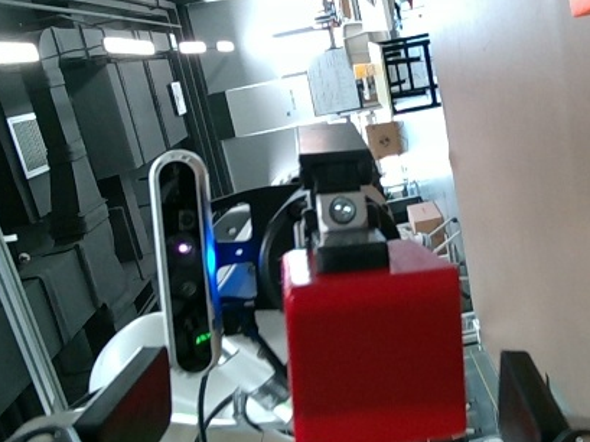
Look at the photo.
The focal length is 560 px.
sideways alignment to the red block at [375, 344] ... Right 1 cm.
